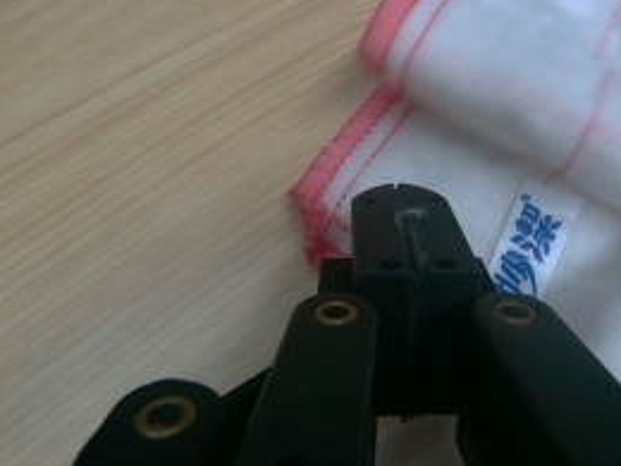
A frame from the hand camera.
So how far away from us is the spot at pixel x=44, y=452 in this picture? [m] 0.109 m
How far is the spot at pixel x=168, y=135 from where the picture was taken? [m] 0.134 m
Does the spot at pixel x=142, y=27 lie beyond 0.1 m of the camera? yes
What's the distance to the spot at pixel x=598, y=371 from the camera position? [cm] 5.9 cm
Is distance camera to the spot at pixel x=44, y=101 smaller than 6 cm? no
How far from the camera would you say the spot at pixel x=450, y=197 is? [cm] 11.7 cm
